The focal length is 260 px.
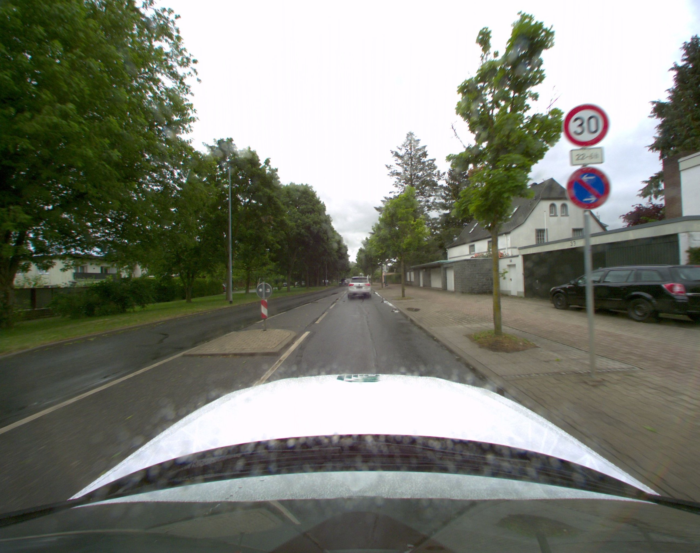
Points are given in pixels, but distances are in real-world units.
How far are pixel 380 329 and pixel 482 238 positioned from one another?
26.7m

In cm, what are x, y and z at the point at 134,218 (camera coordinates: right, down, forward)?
(-959, -241, 1141)

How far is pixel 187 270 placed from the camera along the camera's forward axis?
24.7m

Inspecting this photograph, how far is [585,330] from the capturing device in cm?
600

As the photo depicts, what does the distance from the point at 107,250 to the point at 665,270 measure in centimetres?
2213

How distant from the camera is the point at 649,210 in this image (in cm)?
2193

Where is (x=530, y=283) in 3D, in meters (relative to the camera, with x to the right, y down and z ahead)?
(10.06, 0.46, 14.97)

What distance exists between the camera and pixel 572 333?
5901 millimetres

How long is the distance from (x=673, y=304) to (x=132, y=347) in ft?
41.0

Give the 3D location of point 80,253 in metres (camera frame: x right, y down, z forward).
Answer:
(-15.74, -1.22, 15.04)

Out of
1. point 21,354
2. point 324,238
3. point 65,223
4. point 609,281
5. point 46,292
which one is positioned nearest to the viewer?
point 21,354

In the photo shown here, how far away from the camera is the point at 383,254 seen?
3448 centimetres

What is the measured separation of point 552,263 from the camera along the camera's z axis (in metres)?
13.2

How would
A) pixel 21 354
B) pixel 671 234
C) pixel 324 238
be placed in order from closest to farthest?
1. pixel 21 354
2. pixel 671 234
3. pixel 324 238

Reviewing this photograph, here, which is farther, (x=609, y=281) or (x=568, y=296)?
(x=568, y=296)

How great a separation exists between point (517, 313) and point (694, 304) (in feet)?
12.1

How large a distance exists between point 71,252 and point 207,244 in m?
7.43

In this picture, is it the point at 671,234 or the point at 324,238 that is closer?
the point at 671,234

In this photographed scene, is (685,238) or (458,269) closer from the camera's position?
(685,238)

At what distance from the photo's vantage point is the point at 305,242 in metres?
28.1

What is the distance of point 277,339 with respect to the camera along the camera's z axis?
6.19m

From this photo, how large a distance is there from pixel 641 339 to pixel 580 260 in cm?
793

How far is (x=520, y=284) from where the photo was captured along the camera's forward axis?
1587 cm
